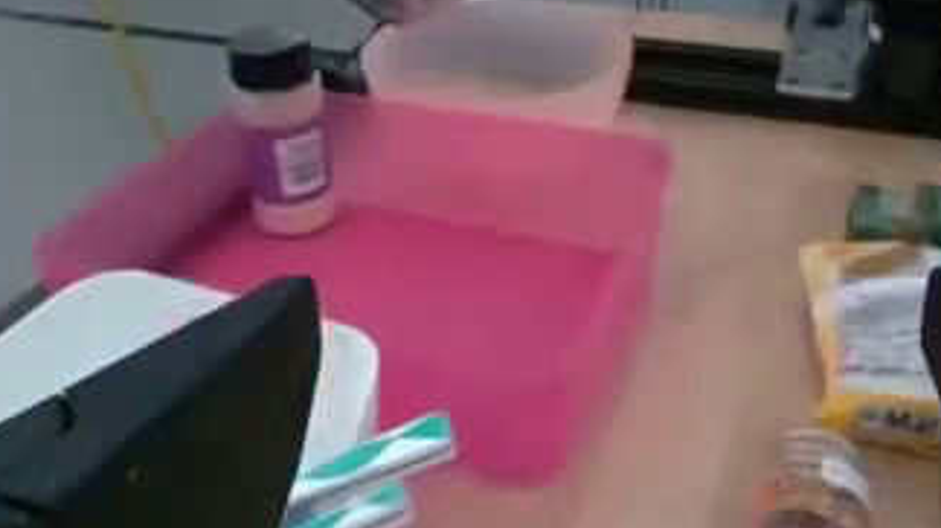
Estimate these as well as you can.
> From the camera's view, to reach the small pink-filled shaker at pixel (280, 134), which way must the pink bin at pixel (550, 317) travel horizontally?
left
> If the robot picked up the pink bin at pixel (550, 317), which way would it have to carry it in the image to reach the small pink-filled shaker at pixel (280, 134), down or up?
up
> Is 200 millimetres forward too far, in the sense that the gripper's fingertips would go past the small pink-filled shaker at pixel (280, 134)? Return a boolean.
False
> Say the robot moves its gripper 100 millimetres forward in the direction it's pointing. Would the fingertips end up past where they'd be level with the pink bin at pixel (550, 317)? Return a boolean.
False
